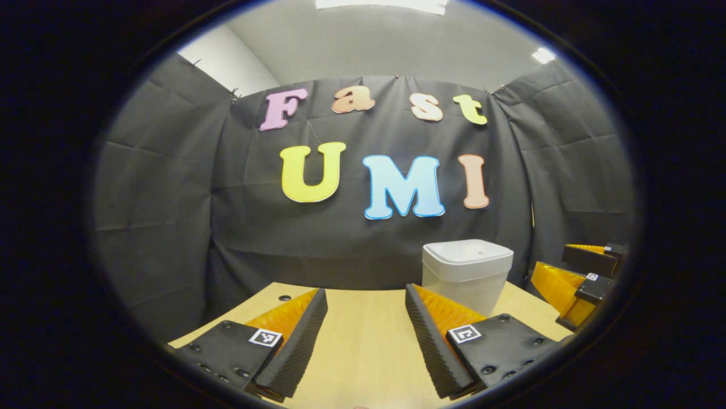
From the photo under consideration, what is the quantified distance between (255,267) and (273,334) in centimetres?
91.3

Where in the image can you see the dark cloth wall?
(171,199)

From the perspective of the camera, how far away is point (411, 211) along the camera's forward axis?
2.537 ft

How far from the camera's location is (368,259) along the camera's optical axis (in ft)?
2.56

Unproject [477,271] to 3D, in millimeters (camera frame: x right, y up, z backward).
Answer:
(259, -155, -327)

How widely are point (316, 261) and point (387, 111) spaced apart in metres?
0.90

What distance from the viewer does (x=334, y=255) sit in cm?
77.8

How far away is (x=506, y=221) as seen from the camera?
0.78m

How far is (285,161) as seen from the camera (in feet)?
2.59

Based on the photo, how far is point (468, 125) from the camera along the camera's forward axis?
0.79m

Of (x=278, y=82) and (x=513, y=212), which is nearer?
(x=513, y=212)

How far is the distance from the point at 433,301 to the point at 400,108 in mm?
979

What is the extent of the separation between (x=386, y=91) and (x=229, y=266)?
4.634ft

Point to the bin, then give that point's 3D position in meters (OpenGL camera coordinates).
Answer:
(466, 276), at (0.230, -0.164, -0.329)

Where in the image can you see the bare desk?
(363, 351)

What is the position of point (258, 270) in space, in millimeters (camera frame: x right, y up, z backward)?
(-534, -345, -777)

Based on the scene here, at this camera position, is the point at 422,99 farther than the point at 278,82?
No

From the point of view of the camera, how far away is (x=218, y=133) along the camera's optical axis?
2.544ft

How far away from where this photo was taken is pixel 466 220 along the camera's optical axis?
77.4 cm
